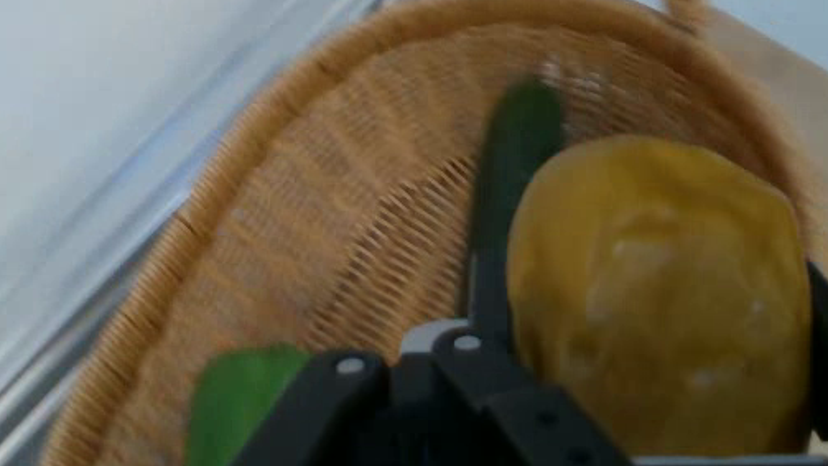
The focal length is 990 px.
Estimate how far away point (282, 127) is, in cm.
49.3
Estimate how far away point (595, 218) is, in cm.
15.4
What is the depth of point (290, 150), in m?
0.50
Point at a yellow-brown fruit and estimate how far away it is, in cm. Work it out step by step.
Location: (662, 295)
Edge pixels: (509, 295), (809, 295)
Size in the image = 809 - 509 = 300 px
Actual size ≈ 4.6 cm
Depth = focal length · actual size / size in the image = 990 · 4.6 / 300 = 15.2 cm
